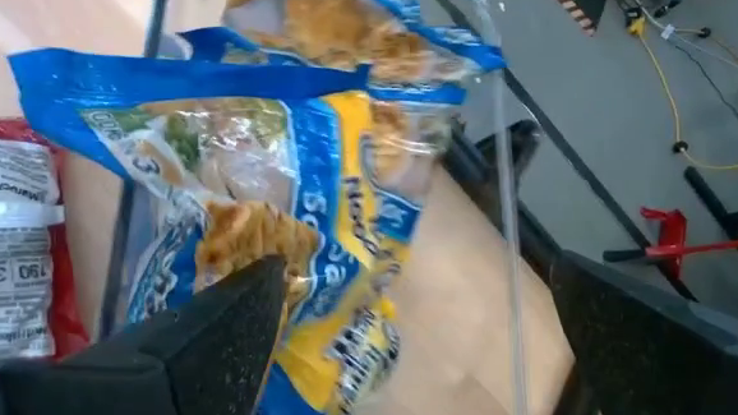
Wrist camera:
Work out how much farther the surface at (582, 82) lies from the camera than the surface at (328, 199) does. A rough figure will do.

1.8 meters

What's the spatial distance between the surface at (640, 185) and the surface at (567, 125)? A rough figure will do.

0.5 meters

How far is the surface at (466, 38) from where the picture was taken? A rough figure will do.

0.2 meters

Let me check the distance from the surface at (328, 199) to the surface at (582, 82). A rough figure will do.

2.1 meters

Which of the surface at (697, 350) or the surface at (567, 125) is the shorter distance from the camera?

the surface at (697, 350)

